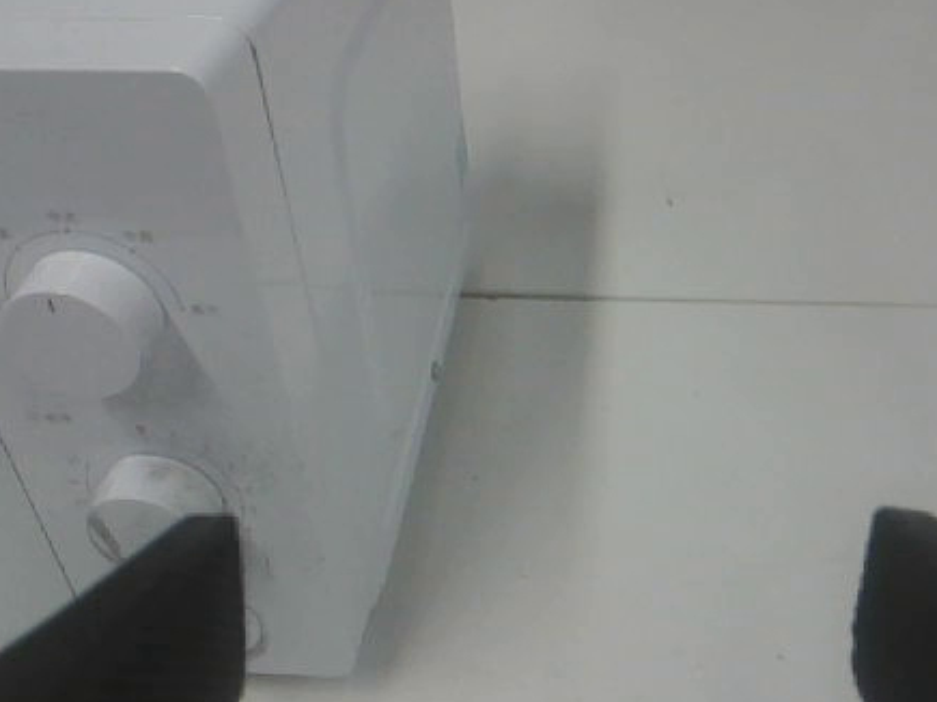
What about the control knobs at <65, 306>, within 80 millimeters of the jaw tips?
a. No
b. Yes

a

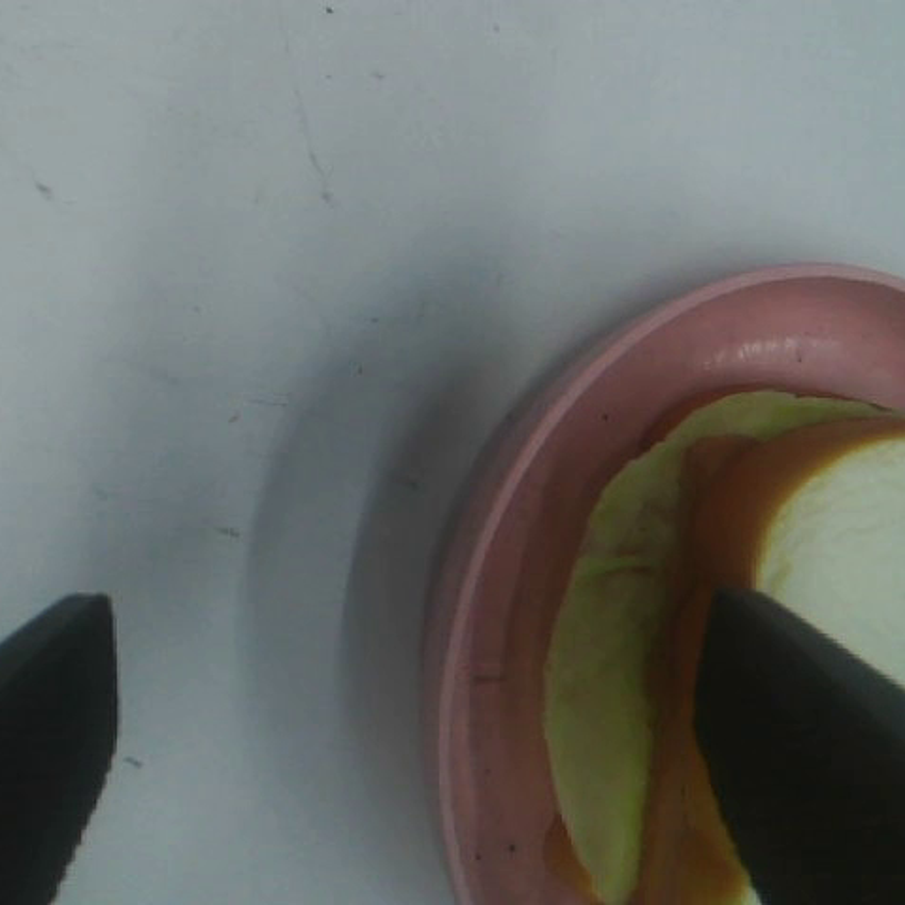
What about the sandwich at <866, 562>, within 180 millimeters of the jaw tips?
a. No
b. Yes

b

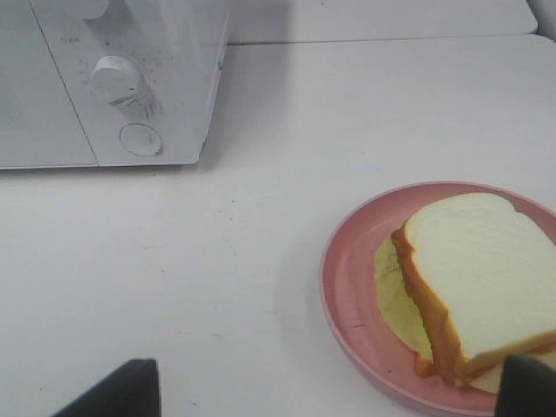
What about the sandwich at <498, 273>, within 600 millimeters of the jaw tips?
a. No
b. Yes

b

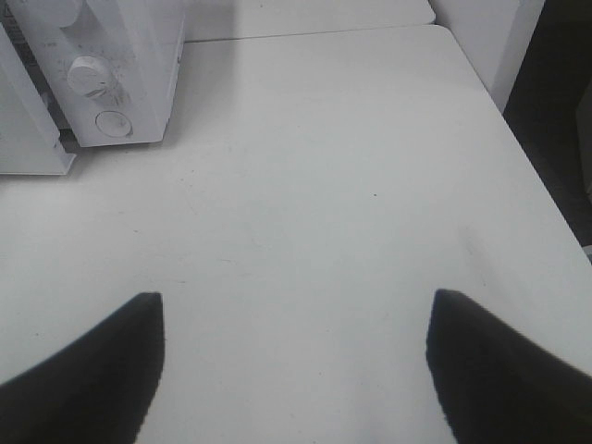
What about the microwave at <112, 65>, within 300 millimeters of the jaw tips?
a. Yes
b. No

b

